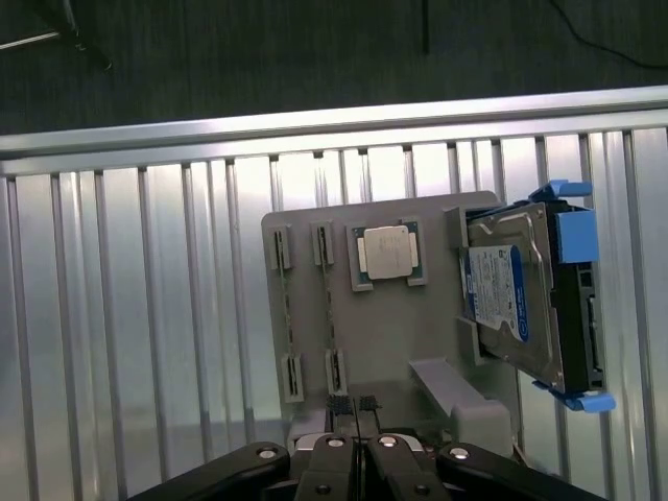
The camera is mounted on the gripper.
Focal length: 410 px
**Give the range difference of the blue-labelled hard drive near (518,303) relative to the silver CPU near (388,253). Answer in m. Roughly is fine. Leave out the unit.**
-0.10

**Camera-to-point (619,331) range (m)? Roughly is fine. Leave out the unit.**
0.37

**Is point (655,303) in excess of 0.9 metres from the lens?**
no

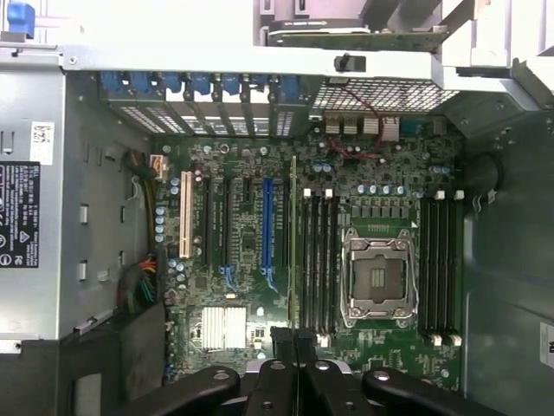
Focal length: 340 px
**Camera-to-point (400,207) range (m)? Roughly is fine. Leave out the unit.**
0.35

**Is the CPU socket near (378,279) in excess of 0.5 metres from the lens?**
no

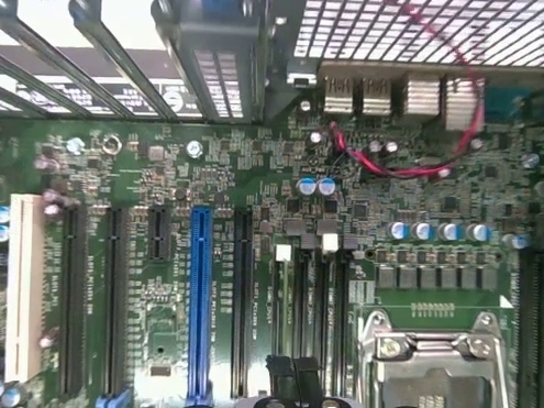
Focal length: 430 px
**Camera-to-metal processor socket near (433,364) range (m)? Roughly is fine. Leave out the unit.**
0.21

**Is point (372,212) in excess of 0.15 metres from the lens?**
yes

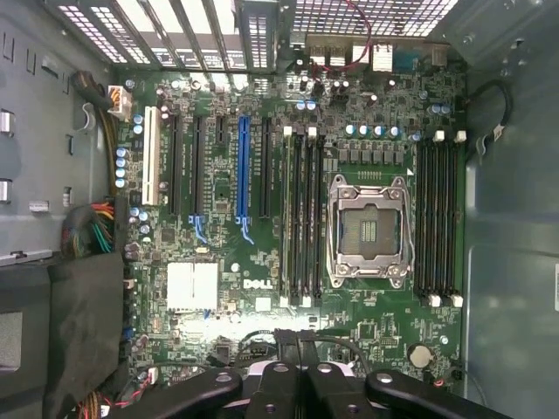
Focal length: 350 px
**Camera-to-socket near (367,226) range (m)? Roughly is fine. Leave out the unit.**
0.32

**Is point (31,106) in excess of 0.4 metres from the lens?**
no

